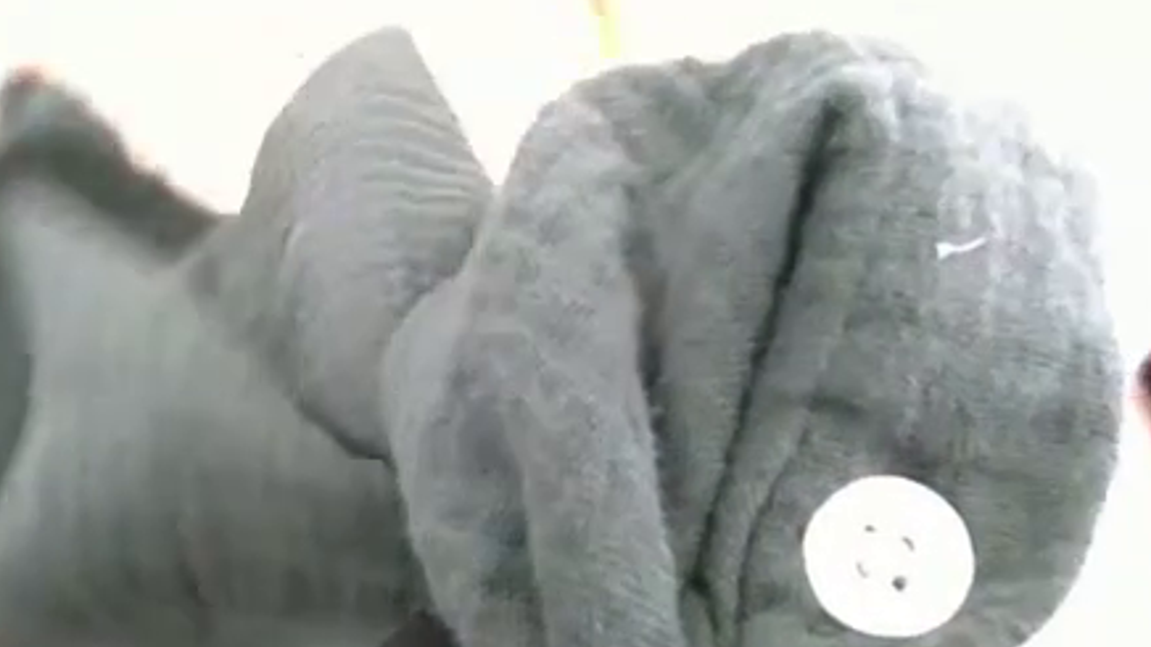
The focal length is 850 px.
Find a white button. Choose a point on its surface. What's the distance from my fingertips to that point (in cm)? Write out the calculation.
Where the fingertips would meet: pixel (601, 553), depth ~ 10.9 cm
White button: pixel (885, 558), depth ~ 6.8 cm
Forward = object depth - fingertip depth = 6.8 - 10.9 = -4.1 cm
Right of the fingertips ~ 1.9 cm
Down from the fingertips ~ -0.6 cm
Distance = sqrt(forward**2 + right**2 + down**2) = sqrt((-4.1)**2 + 1.9**2 + (-0.6)**2) = 4.6 cm
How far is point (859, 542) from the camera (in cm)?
6.9
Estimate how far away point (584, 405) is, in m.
0.070
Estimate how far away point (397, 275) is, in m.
0.099
